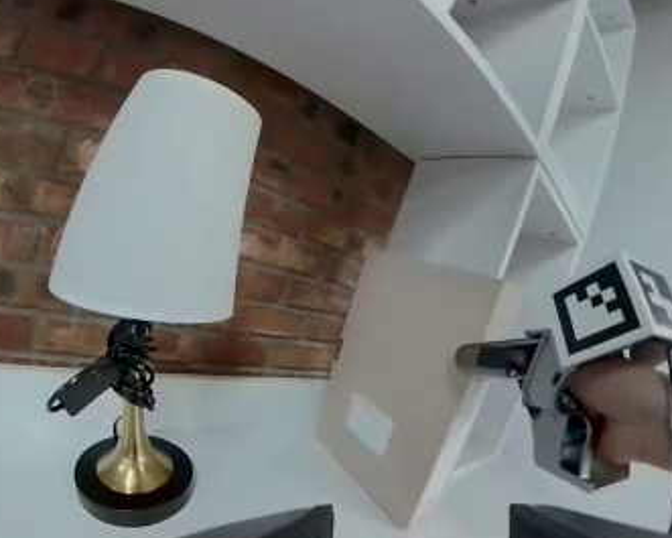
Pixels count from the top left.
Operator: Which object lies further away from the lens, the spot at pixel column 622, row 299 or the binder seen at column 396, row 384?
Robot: I think the binder seen at column 396, row 384.
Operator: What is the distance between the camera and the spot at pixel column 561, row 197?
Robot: I'd say 40.6cm.
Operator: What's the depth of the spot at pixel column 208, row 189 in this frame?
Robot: Looks like 23.4cm.
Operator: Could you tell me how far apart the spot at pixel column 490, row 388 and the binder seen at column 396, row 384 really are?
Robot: Approximately 33.6cm.
